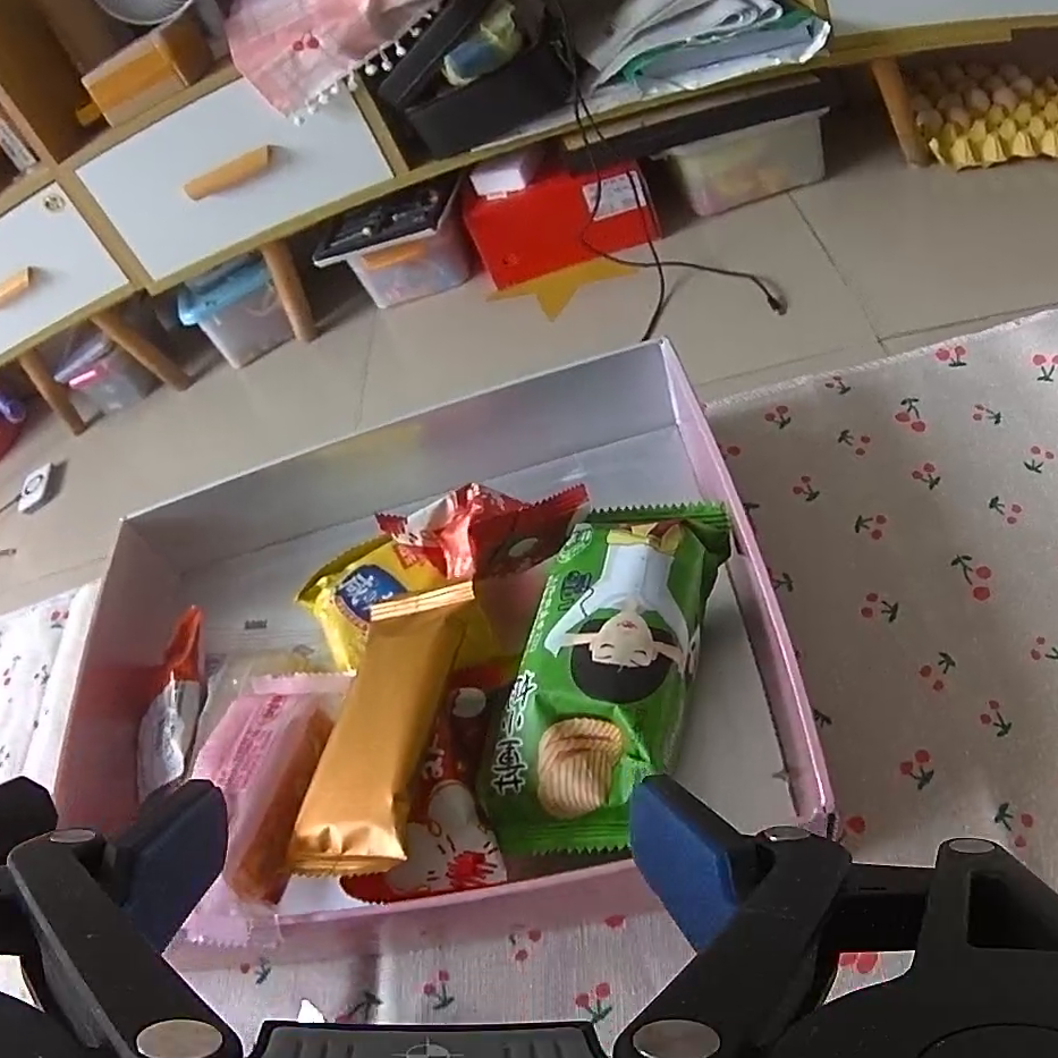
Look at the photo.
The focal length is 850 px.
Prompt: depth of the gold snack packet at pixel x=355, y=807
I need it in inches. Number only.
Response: 9.0

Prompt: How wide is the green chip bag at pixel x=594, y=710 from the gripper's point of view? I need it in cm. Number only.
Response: 4.9

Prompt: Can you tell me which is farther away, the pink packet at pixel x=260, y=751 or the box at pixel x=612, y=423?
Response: box

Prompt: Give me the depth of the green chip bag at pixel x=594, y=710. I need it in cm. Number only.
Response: 22.8

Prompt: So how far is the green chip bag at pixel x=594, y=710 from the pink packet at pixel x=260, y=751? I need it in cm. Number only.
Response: 10.3

